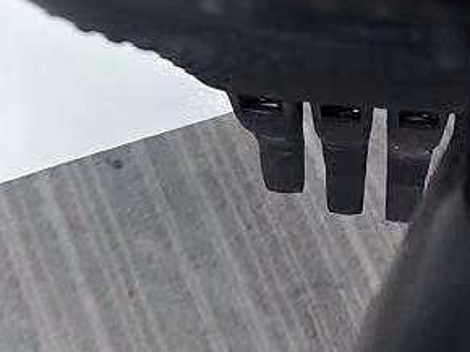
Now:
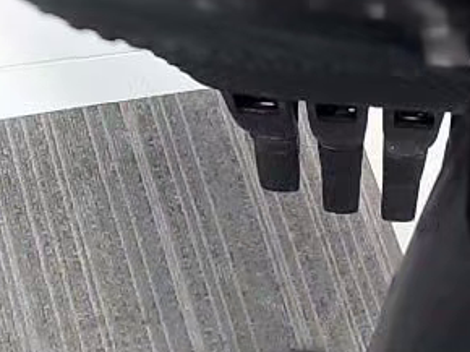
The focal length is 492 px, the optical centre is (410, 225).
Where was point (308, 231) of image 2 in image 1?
hidden
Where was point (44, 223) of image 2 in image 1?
[241, 209]
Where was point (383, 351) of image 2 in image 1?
on the gripper
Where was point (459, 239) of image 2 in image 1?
on the gripper
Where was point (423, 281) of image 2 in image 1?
on the gripper
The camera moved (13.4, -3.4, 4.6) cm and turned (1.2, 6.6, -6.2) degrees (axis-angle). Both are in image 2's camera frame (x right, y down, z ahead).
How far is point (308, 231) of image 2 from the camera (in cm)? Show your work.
In image 1: hidden, so can't triangulate
Depth ≈ 68.1 cm
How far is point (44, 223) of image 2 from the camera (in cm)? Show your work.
In image 1: (241, 209)
Lens distortion: small
With the camera's turn undone = (241, 209) rotated by (-1.2, -6.6, 6.2) degrees = (177, 197)
Parallax in x = 177 - 44 = 133 px
Pixels from centre = 177 - 410 = -233 px
Depth = (focal length * move right - pixels from centre * move ahead) / parallax = (492 * 13.4 - (-233) * 4.6) / 133 = (6592.8 - (-1071.8)) / 133 = 7664.6 / 133 = 57.6 cm
